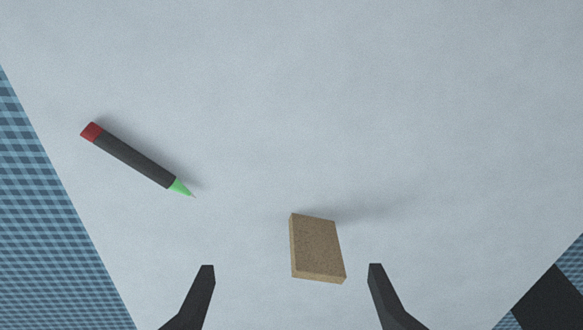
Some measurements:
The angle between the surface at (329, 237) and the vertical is 0 deg.
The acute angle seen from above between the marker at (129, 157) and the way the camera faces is 38 deg.
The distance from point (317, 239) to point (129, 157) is 0.245 m.
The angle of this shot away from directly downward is 37 deg.
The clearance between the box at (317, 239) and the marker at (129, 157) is 0.128 m.
